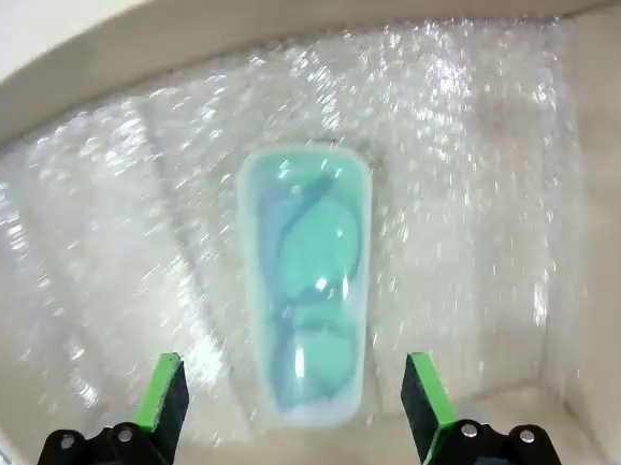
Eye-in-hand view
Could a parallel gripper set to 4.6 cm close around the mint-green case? no
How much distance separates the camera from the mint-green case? around 19.2 cm
